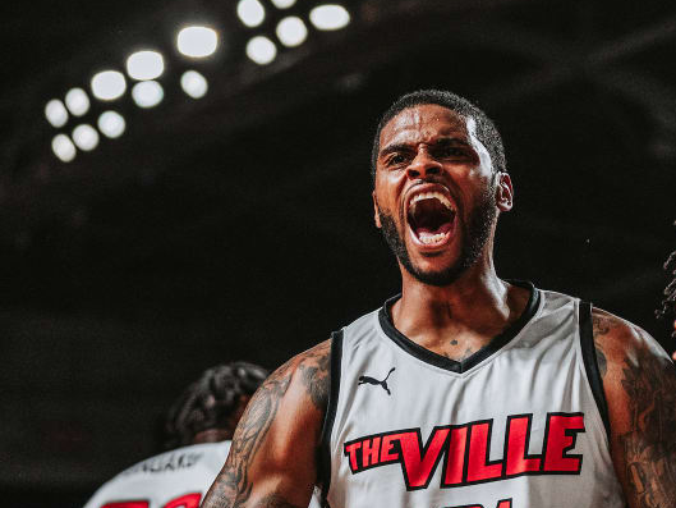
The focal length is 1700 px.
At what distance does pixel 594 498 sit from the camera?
267 centimetres

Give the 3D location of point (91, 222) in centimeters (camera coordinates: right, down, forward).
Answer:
(-250, -33, 1751)

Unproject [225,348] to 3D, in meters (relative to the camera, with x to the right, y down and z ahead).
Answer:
(-1.32, 1.11, 20.14)

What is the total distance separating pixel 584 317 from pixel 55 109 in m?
9.82

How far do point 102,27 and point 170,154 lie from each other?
124 centimetres

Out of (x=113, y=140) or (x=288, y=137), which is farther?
(x=288, y=137)

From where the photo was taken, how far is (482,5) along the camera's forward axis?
33.4ft

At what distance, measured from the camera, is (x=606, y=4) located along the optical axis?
514 inches

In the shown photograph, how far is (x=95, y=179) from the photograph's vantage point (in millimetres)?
12425

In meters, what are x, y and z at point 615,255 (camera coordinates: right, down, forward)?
(2.99, 0.02, 18.17)

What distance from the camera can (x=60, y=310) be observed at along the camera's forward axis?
20.1m

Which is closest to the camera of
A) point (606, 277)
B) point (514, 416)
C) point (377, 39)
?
point (514, 416)

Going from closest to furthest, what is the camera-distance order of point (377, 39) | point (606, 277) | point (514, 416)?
point (514, 416) → point (377, 39) → point (606, 277)

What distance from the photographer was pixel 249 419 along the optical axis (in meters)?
2.90

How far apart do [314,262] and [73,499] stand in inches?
161

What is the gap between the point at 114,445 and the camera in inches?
779

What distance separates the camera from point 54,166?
1239 centimetres

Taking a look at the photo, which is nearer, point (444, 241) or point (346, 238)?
point (444, 241)

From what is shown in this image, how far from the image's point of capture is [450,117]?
2.93 metres

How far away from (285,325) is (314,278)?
0.97 m

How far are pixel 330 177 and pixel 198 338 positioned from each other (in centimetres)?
455

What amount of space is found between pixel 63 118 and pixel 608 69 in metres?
4.38

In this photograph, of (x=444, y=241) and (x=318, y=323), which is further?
(x=318, y=323)
